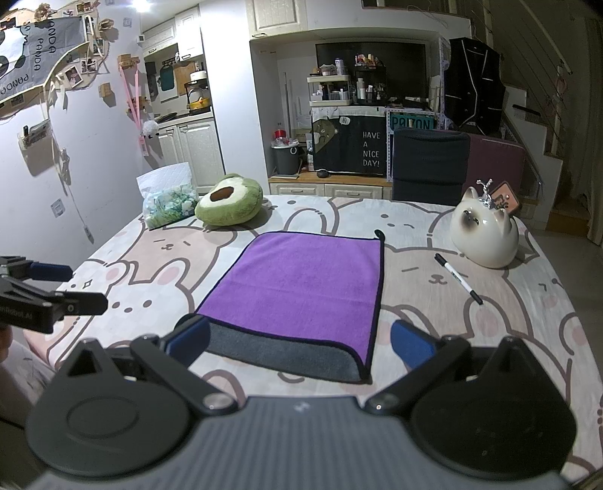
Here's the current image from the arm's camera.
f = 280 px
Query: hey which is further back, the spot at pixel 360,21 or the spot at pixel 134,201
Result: The spot at pixel 360,21 is further away.
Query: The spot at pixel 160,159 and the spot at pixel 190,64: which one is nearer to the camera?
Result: The spot at pixel 160,159 is nearer.
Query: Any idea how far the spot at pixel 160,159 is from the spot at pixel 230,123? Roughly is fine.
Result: I get 1.2 m.
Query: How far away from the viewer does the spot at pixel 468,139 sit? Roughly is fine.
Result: About 1.1 m.
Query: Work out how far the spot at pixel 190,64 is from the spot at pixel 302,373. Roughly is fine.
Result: About 3.1 m.
